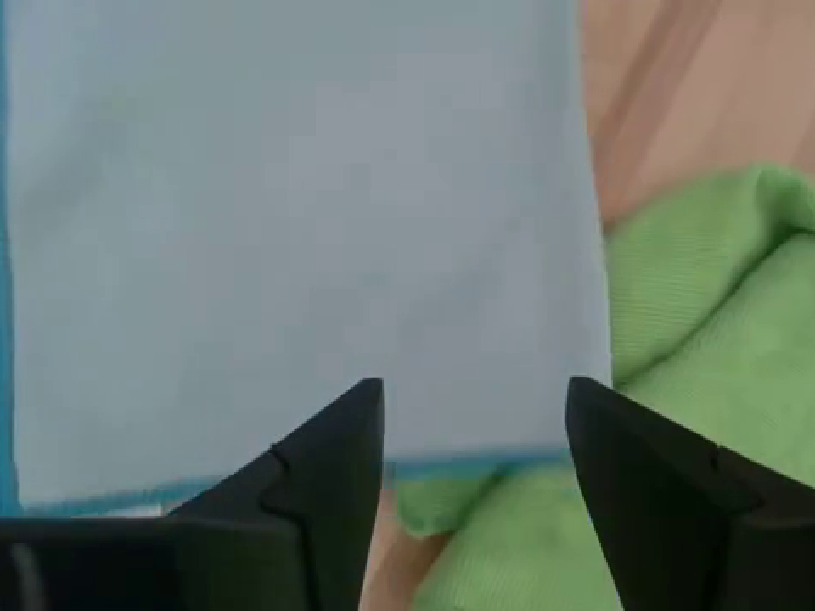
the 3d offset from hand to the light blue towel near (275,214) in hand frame 60mm left, 24mm up, 81mm forward
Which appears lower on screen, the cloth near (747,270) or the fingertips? the fingertips
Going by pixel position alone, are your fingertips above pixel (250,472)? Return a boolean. true
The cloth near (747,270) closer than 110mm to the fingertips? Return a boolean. false
